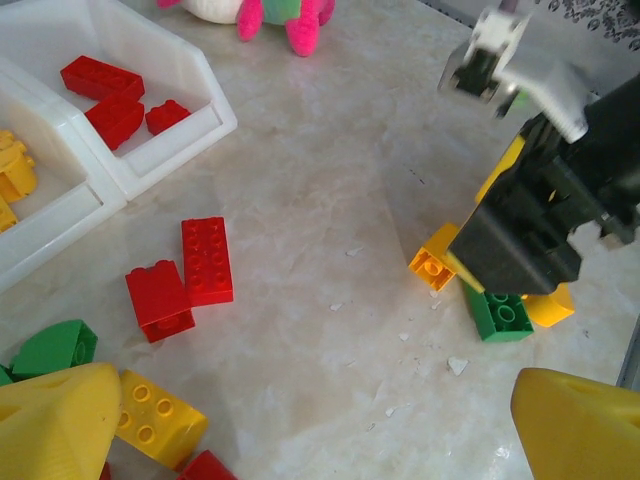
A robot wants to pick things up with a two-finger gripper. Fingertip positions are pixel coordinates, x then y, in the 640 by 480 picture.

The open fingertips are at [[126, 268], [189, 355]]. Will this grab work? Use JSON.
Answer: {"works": true}

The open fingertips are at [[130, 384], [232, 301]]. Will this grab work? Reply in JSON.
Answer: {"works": false, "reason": "slips"}

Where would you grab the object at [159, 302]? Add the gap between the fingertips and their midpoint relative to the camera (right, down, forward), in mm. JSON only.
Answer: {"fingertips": [[122, 321], [201, 291]], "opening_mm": 54, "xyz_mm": [-103, 43, 269]}

